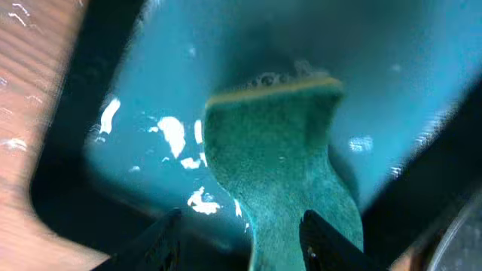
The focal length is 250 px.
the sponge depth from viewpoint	12 cm
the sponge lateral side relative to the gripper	right
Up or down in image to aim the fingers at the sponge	up
